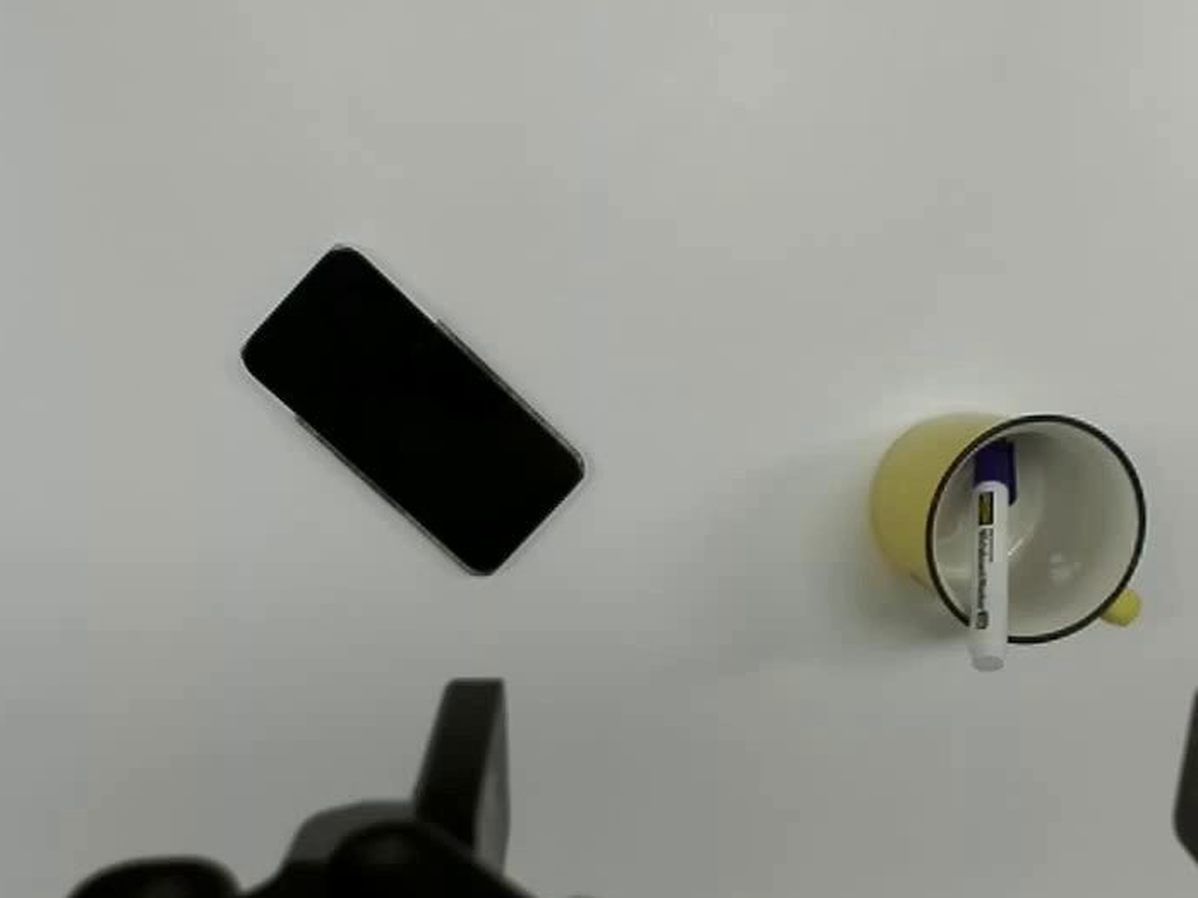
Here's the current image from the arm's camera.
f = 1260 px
Would shoving the phone rightward bring it closer to the middle of the picture?

Yes

To increase the gap between the phone and the mug by moving only the phone, do I sweep it left or right in the image?

Left

With scissors working up from the picture's bottom, which of the mug or the phone do they reach first?

The mug

Between the mug and the image centre, which has the larger pixel x-coordinate, the object or the centre?

The object

